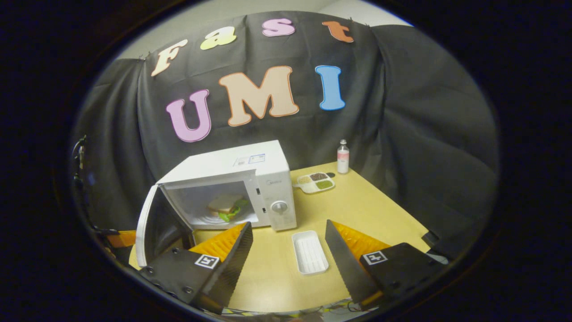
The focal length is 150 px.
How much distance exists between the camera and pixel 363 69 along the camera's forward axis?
0.571 meters

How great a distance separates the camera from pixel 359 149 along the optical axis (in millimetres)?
830

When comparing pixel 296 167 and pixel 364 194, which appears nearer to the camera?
pixel 364 194

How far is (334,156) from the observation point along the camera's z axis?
2.712 feet

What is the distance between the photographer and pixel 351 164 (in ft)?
2.852

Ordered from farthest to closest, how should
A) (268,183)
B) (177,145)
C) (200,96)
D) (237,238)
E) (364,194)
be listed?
1. (177,145)
2. (200,96)
3. (364,194)
4. (268,183)
5. (237,238)

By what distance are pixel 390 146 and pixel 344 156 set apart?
401 mm

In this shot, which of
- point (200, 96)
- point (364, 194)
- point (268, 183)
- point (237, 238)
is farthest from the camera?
point (200, 96)

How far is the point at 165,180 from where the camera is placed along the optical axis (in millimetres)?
328

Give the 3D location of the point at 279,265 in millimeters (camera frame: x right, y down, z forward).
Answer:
(-18, 307, 290)

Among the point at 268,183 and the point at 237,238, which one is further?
the point at 268,183

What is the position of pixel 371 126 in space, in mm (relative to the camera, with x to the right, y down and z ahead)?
(541, -269, 759)

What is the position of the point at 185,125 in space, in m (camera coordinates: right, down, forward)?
(-0.549, -0.238, 0.611)

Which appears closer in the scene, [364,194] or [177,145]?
[364,194]

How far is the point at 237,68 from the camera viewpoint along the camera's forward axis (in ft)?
1.744

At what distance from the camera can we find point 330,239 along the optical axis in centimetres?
11.7

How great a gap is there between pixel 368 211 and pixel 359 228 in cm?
9.4

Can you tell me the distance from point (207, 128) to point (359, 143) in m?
0.896

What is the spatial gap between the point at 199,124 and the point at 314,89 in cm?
63.7

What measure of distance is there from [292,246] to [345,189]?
356 mm

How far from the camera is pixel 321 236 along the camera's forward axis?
36.8cm

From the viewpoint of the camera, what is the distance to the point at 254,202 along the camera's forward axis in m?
0.394

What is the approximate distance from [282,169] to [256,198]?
13.5cm
